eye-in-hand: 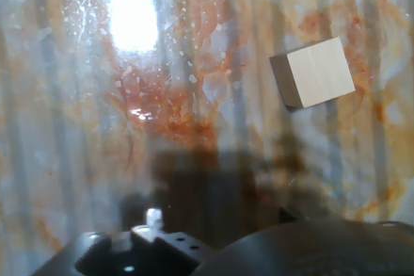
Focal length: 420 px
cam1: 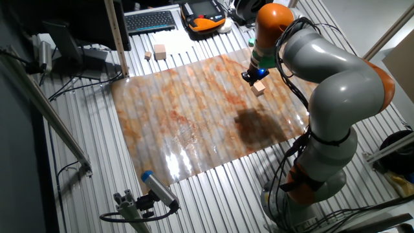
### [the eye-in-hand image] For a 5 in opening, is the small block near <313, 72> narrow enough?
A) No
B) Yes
B

